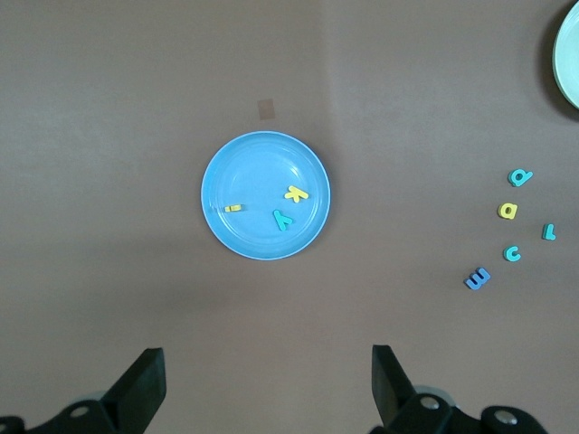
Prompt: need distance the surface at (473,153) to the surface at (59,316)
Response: 731 mm

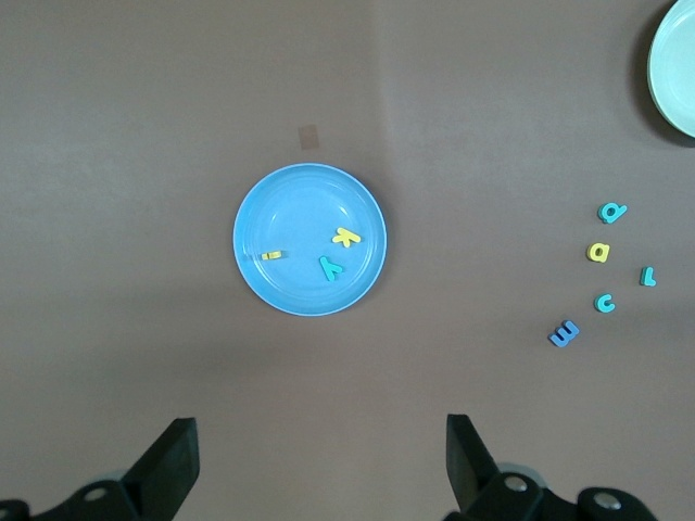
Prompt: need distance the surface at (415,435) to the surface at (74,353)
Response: 495 mm

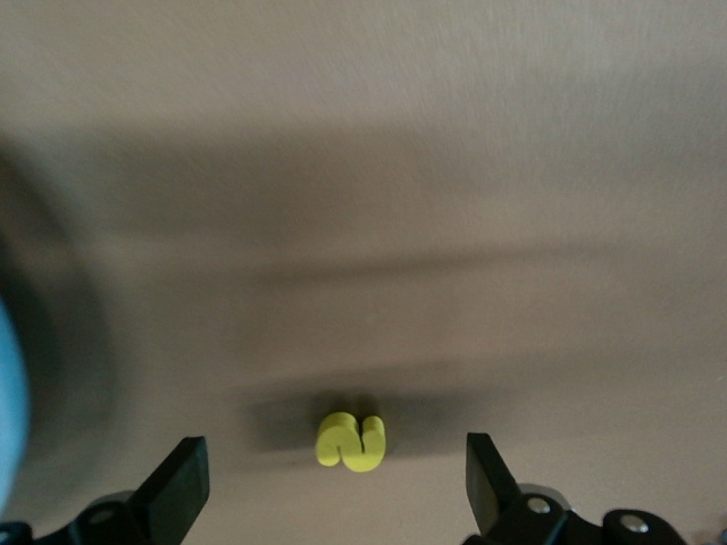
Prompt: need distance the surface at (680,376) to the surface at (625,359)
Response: 24 mm

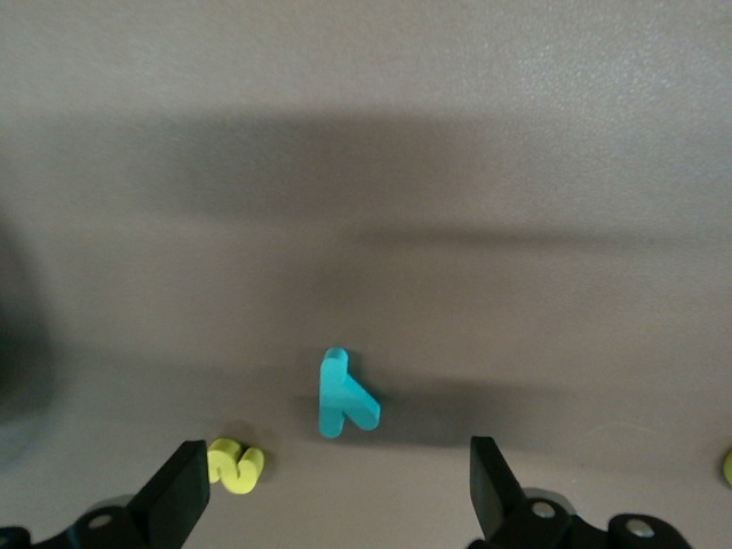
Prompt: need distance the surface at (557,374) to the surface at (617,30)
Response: 107 mm

